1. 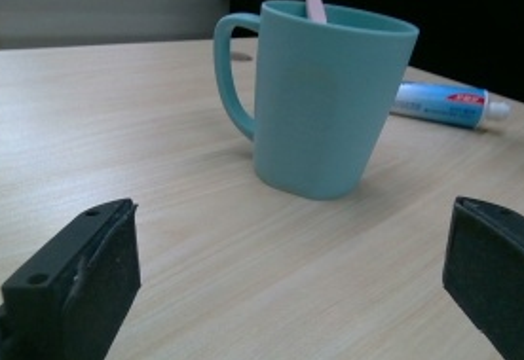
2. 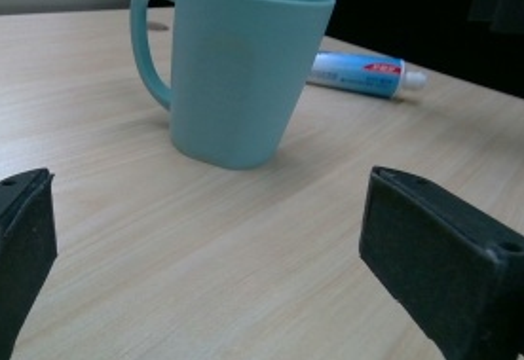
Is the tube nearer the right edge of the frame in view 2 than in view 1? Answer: no
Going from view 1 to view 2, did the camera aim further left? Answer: no
